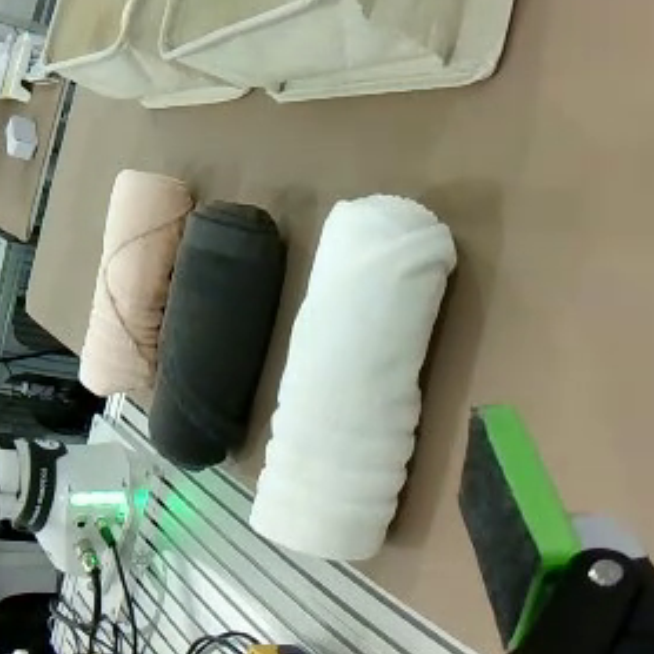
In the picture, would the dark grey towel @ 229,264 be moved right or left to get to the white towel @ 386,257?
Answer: Right
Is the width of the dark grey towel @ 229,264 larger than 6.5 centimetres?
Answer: Yep
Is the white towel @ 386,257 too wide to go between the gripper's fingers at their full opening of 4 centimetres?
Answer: Yep
